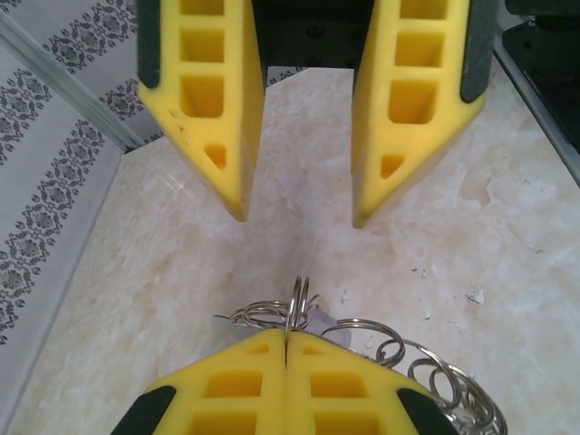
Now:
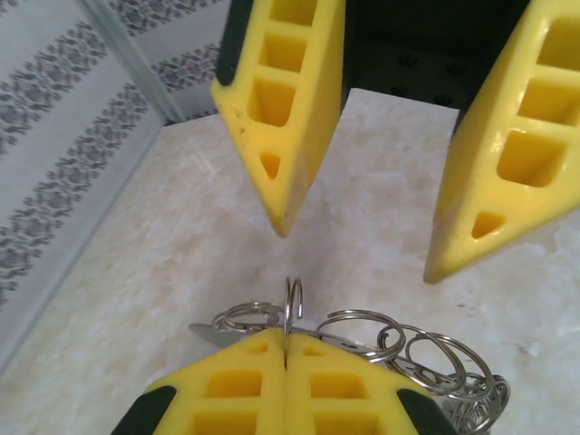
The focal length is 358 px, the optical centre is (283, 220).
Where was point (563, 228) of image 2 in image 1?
[493, 180]
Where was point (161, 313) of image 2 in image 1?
[149, 334]
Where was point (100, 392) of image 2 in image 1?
[103, 422]
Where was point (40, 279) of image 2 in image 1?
[29, 327]
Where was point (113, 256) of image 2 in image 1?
[96, 291]
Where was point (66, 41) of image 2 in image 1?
[7, 91]
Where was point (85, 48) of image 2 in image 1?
[28, 94]
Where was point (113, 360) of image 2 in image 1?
[111, 389]
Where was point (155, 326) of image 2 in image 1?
[145, 348]
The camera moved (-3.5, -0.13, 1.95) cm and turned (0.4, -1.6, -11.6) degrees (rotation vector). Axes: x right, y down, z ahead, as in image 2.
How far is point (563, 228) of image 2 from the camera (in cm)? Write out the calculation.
In image 1: (493, 180)
Lens distortion: small
Without the rotation = (493, 180) rotated by (-0.4, 1.6, 11.6) degrees = (510, 227)
Parallax in x = 510 - 563 = -53 px
Pixels from centre = 510 - 283 = 227 px
Depth = (focal length · move right - pixels from centre · move ahead) / parallax = (358 · (-3.5) - 227 · 1.95) / (-53) = (-1253 - 442.65) / (-53) = -1695.65 / (-53) = 32.0 cm
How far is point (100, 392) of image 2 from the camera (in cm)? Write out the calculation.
In image 1: (103, 422)
Lens distortion: small
Without the rotation = (103, 422) rotated by (-0.4, 1.6, 11.6) degrees = (78, 383)
Parallax in x = 78 - 100 = -22 px
Pixels from centre = 78 - 283 = -205 px
Depth = (focal length · move right - pixels from centre · move ahead) / parallax = (358 · (-3.5) - (-205) · 1.95) / (-22) = (-1253 - (-399.75)) / (-22) = -853.25 / (-22) = 38.8 cm
